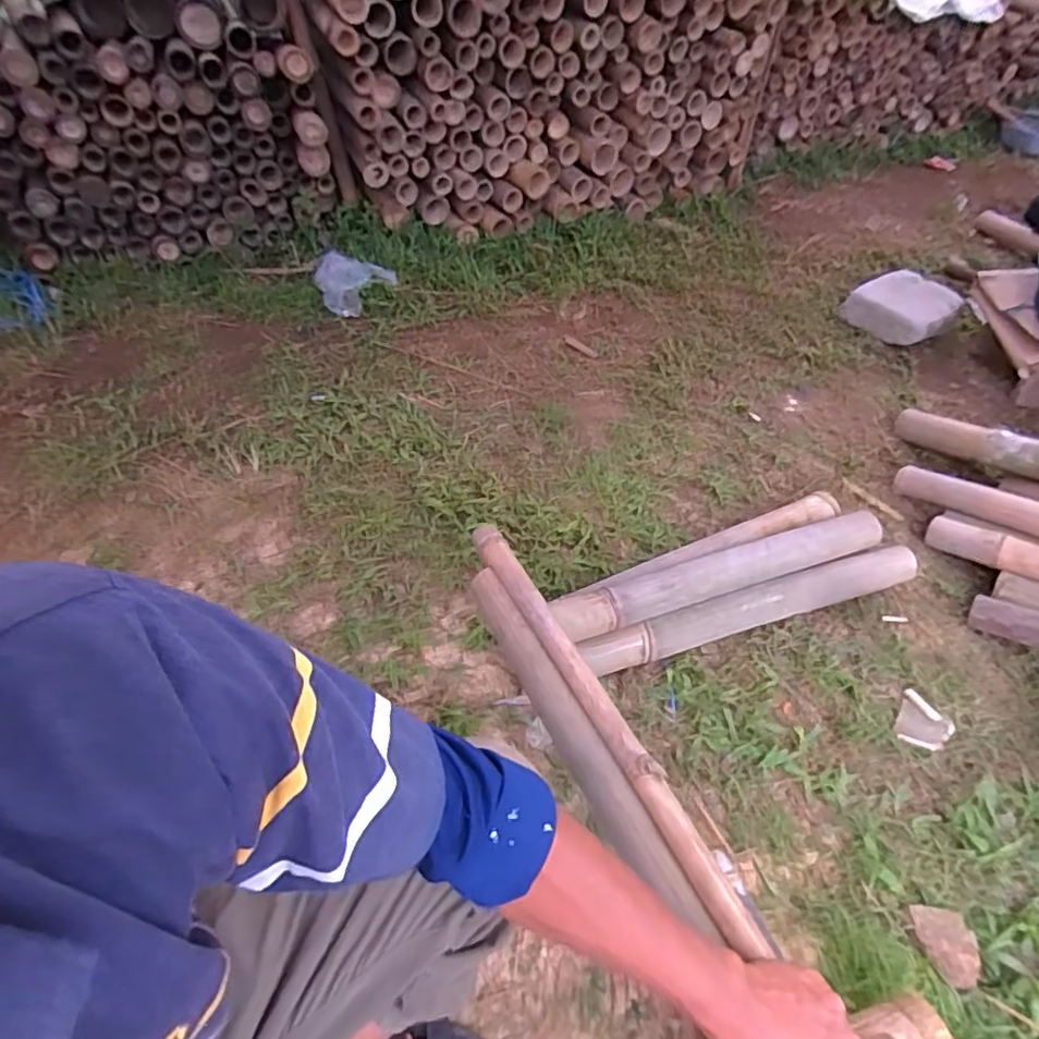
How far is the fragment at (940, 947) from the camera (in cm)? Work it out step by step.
Edge pixels: (915, 904), (975, 987)
Real size ≈ 11.7 cm
Size in pixels = √((975 − 915)² + (987 − 904)²) = 102 px
Focal length ≈ 660 px
Depth = focal length × real size / size in pixels = 660 × 11.7 / 102 = 75.7 cm
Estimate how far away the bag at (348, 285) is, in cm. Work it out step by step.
Edge pixels: (319, 258), (396, 285)
Real size ≈ 19.8 cm
Size in pixels = √((396 − 319)² + (285 − 258)²) = 82 px
Depth = focal length × real size / size in pixels = 660 × 19.8 / 82 = 159.4 cm
